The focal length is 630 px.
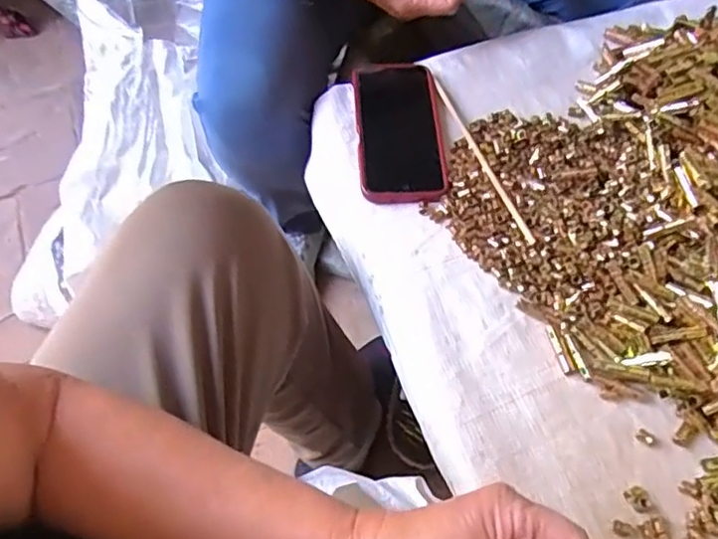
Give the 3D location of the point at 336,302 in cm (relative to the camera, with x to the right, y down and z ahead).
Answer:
(-3.4, 5.1, 96.4)

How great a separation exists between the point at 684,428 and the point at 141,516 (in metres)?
0.380

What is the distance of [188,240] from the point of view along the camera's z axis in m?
0.480

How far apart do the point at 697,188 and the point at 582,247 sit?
0.102m

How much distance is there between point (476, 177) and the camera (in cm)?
57.0

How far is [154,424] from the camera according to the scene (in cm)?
36.9

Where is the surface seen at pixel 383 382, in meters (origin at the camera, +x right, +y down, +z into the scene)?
(0.033, 0.151, 0.838)

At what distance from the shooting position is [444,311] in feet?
1.682

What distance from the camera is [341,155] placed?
23.32 inches

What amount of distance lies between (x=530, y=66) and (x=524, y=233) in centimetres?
21.0

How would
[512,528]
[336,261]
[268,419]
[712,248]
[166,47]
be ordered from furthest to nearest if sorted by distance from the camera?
[336,261]
[166,47]
[268,419]
[712,248]
[512,528]

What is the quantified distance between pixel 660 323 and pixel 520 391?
12.1 centimetres

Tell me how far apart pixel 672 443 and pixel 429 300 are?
208mm

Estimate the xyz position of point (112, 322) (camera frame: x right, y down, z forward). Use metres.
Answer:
(-0.199, 0.043, 0.506)

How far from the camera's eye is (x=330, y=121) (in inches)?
24.11

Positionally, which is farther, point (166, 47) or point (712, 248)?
point (166, 47)

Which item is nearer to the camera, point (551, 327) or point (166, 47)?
point (551, 327)

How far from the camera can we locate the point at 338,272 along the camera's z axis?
97.9 centimetres

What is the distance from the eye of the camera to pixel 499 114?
59.9cm

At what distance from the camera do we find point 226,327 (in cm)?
49.8

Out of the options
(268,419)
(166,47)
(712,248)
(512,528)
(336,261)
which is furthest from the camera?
(336,261)

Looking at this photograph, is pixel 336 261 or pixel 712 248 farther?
pixel 336 261

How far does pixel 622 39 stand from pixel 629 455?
420 millimetres
